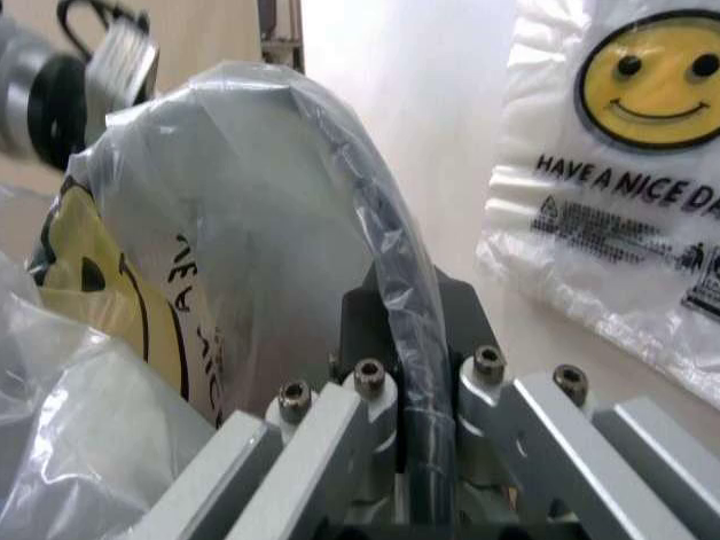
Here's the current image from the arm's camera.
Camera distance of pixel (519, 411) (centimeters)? It's roughly 7.9 cm from the lens.
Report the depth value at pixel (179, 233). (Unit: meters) 0.166 m from the camera.
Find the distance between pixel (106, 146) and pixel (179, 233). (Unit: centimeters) It comes to 3.8 cm.
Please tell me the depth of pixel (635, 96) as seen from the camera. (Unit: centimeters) Depth: 35.0 cm.
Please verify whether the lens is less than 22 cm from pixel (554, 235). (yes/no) No.
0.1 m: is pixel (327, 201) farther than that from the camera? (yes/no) Yes.
